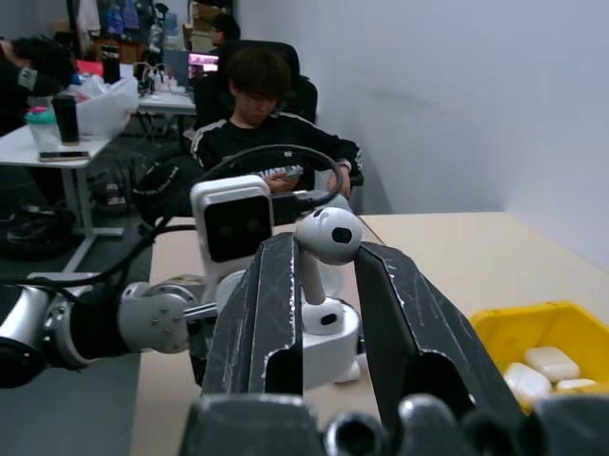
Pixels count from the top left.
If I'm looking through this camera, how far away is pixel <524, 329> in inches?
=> 16.5 in
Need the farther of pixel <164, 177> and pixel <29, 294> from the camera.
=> pixel <164, 177>
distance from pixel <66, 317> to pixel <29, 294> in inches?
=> 1.5 in
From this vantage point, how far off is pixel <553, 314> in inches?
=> 16.7 in
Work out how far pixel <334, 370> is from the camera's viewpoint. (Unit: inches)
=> 6.7 in
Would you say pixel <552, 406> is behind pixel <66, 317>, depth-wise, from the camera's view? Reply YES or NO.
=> NO
